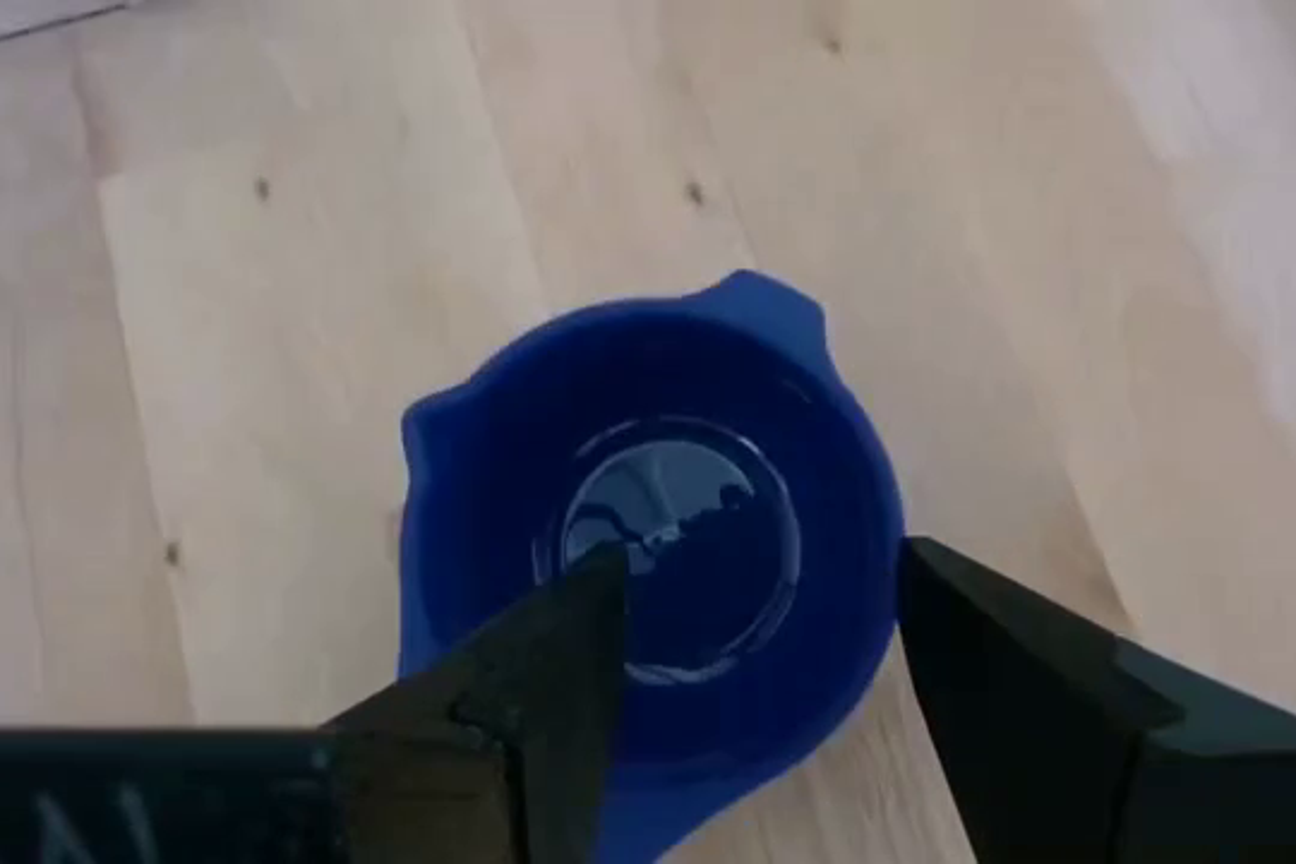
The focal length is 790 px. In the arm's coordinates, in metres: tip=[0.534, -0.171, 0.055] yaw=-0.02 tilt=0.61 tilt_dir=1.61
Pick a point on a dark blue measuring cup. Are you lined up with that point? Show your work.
Dark blue measuring cup: pixel (661, 541)
Spot straight below the gripper: (750, 587)
Offset right in the picture ≈ -0.017 m
Offset up in the picture ≈ 0.009 m
Picture right, in the arm's axes = (cos(yaw), sin(yaw)) = (cos(-0.02), sin(-0.02)) = (1.000, -0.020)
Picture up, in the arm's axes = (-sin(yaw), cos(yaw)) = (0.020, 1.000)
Move = offset right * picture right + offset up * picture up = -0.017 * (1.000, -0.020) + 0.009 * (0.020, 1.000) = (-0.017, 0.009) m
Goal = tip + move = (0.534, -0.171) + (-0.017, 0.009) = (0.517, -0.162) m
Length of the move = sqrt((-0.017)^2 + 0.009^2) = 0.019 m
Lined up (within 0.02 m)? 0.019 < 0.02, so yes
